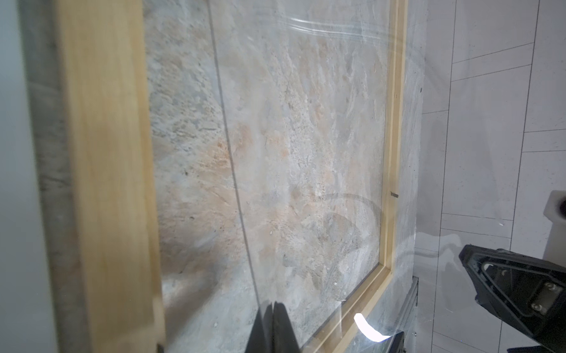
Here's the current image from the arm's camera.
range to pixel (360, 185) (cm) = 24.2
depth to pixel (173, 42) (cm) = 8.1
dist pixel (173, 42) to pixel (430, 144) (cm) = 64.5
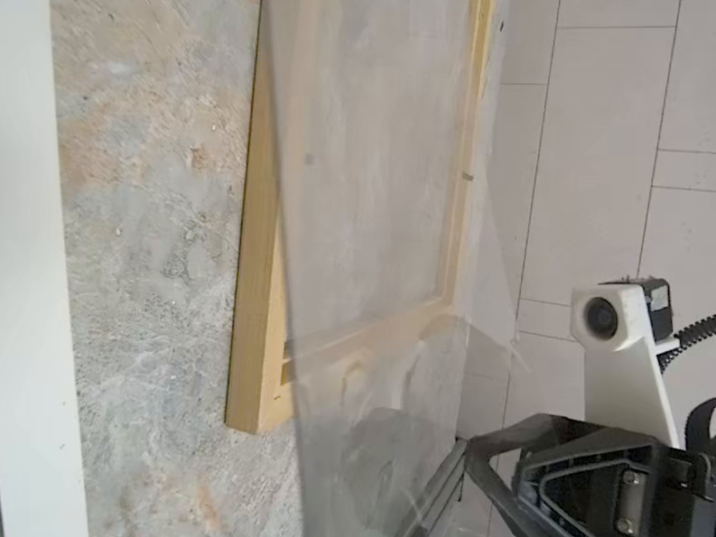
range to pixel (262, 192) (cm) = 22.2
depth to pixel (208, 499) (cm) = 22.7
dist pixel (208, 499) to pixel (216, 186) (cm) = 11.1
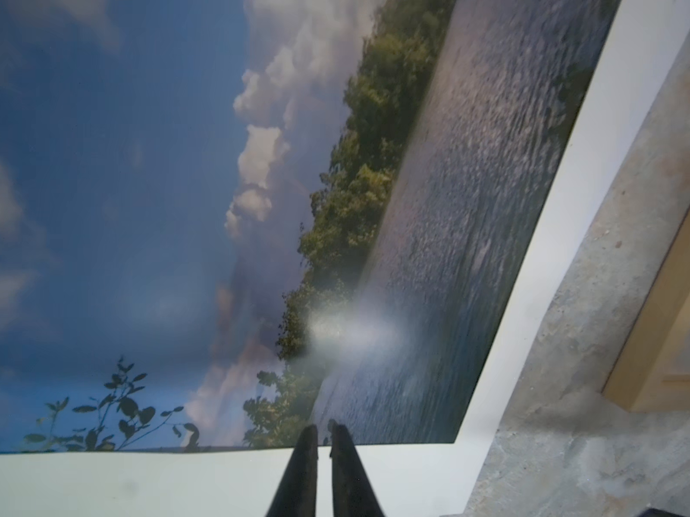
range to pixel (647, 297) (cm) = 17.6
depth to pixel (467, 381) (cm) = 15.0
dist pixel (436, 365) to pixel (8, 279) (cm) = 16.6
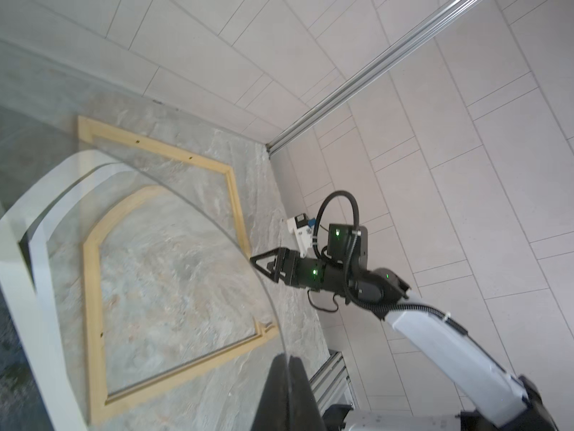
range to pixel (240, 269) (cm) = 58.5
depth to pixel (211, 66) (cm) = 57.8
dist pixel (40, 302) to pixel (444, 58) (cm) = 95.4
